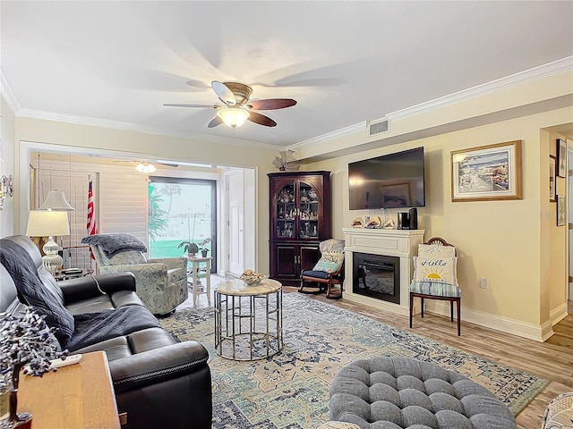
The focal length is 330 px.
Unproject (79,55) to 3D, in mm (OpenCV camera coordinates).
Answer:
(-1651, -1266, 2594)

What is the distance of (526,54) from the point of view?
2.62 meters

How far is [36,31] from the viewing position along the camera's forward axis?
2.26 meters

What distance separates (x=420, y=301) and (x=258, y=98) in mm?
3185

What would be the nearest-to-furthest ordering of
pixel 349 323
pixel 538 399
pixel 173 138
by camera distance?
pixel 538 399, pixel 349 323, pixel 173 138

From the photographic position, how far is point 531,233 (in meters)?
3.34

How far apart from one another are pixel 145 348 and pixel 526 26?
3215mm

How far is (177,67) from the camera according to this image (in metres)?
2.80

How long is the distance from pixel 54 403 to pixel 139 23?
7.24ft

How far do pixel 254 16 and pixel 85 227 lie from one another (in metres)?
5.21

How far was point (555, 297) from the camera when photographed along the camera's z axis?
3.75m

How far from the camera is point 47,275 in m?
2.78

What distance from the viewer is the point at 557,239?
3.72 m

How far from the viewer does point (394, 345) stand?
3.09 meters

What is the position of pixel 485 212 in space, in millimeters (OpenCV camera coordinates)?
(2258, -25, 3691)

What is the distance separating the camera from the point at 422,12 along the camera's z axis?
2.06 meters

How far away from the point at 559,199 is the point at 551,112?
3.52 ft

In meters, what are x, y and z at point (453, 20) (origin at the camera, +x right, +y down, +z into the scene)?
(1.10, -1.28, 2.14)

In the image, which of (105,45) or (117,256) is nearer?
(105,45)

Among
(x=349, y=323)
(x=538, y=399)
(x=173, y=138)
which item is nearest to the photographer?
(x=538, y=399)

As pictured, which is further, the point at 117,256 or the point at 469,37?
the point at 117,256

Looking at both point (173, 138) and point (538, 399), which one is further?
point (173, 138)

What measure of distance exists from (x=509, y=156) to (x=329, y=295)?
2942 millimetres
